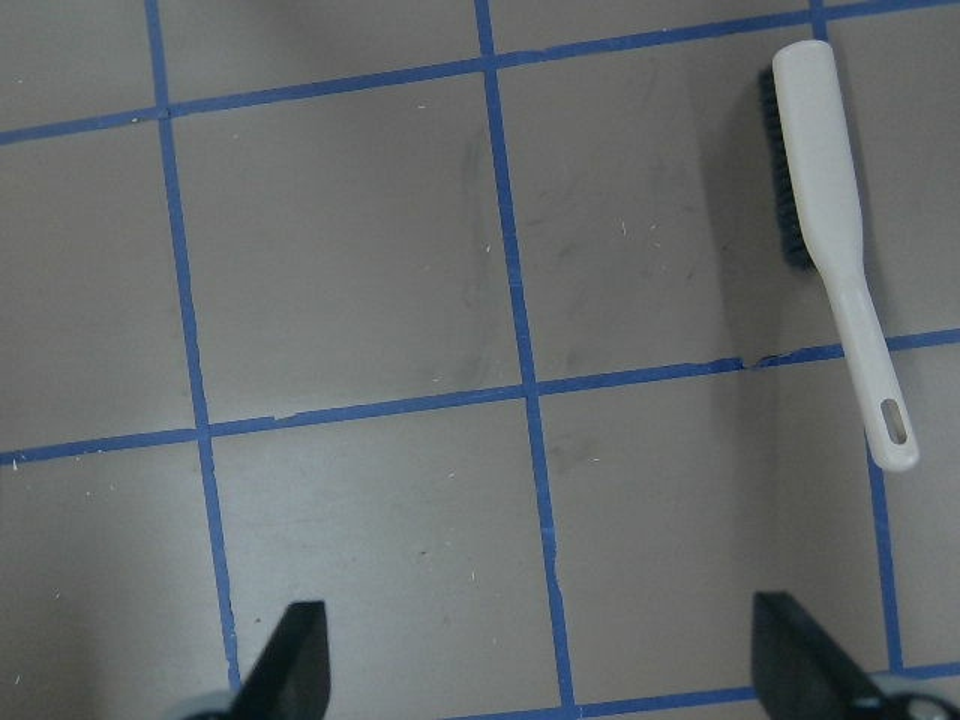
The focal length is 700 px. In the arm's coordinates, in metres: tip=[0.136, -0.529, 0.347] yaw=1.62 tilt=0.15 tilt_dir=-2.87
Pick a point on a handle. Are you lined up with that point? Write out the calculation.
Handle: pixel (888, 426)
Where the gripper would land: (521, 463)
Error right in the image ≈ 0.219 m
Error up in the image ≈ 0.026 m
Image right, in the arm's axes = (cos(yaw), sin(yaw)) = (cos(1.62), sin(1.62)) = (-0.049, 0.999)
Image up, in the arm's axes = (-sin(yaw), cos(yaw)) = (-0.999, -0.049)
Move = error right · image right + error up · image up = 0.219 · (-0.049, 0.999) + 0.026 · (-0.999, -0.049) = (-0.037, 0.218) m
New position = tip + move = (0.136, -0.529) + (-0.037, 0.218) = (0.099, -0.311) m
Distance to move = √((-0.037)² + 0.218²) = 0.221 m
Lined up (within 0.02 m)? 0.221 ≥ 0.02, so no
